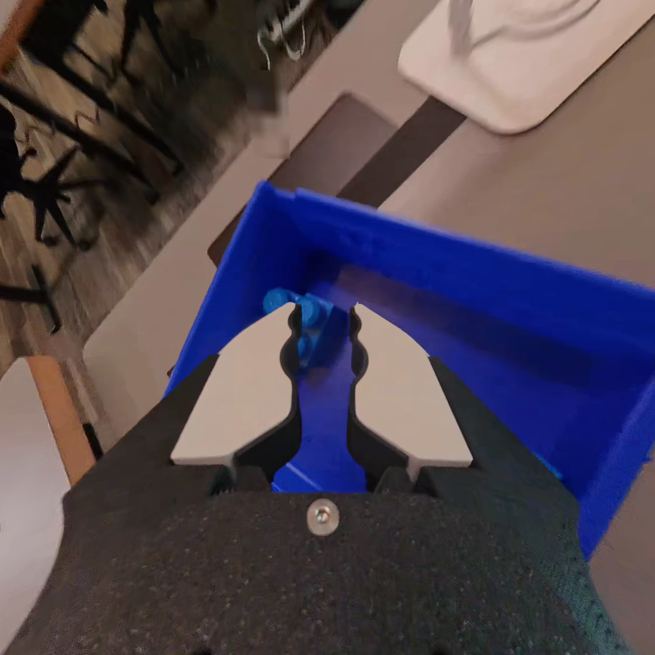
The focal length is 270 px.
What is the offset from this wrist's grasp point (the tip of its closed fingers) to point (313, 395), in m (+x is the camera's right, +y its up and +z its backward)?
(-0.013, -0.079, -0.140)

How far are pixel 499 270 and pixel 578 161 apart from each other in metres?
0.158

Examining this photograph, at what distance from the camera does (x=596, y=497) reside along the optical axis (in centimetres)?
16.2

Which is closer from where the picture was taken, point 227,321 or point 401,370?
point 401,370

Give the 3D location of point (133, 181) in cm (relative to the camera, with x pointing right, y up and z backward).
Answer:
(-110.6, 83.2, -156.4)

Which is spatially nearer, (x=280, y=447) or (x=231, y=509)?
(x=231, y=509)

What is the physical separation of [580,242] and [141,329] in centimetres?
49.8

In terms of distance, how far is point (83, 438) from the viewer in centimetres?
35.2

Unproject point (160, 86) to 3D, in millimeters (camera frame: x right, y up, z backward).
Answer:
(-949, 1372, -1564)

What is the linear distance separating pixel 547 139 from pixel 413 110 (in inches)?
4.98

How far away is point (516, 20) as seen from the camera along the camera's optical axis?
247 mm

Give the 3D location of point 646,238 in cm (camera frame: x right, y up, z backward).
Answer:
(23.8, 6.6, -20.5)

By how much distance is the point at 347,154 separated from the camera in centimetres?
30.3

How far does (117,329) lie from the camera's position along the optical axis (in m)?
0.405

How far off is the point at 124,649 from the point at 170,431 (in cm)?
3.7

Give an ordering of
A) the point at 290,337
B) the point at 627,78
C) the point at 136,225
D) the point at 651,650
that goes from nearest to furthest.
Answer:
1. the point at 290,337
2. the point at 651,650
3. the point at 627,78
4. the point at 136,225

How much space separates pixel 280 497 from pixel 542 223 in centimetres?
28.6

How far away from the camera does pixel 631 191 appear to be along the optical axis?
0.692 ft

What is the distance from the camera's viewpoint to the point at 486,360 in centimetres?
23.2

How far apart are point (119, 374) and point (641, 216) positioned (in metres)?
0.587

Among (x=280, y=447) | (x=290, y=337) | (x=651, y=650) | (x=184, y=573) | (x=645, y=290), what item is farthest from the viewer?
(x=651, y=650)

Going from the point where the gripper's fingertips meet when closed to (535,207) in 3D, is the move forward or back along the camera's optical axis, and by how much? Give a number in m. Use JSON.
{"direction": "forward", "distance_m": 0.089}

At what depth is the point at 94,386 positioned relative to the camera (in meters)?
0.410

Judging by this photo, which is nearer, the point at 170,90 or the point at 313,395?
the point at 313,395

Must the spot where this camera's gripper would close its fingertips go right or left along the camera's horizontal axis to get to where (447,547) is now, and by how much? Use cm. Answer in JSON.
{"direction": "right", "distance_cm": 2.1}

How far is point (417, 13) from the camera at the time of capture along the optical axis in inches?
11.46

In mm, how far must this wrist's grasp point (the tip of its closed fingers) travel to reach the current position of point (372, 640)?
119
